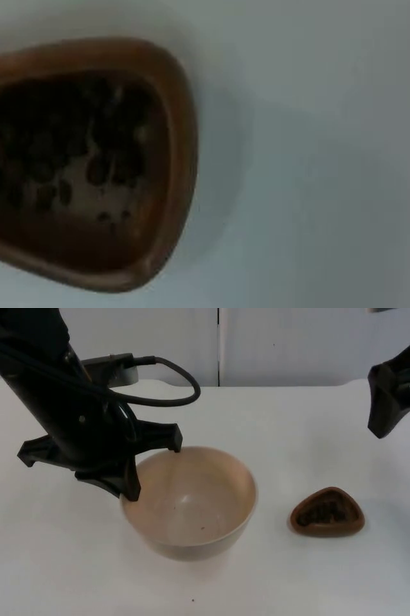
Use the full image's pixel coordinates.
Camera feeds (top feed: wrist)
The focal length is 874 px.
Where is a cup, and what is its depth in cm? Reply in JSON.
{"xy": [181, 156], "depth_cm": 25.6}
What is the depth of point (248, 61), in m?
0.273
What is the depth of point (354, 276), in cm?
28.3
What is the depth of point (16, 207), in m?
0.268
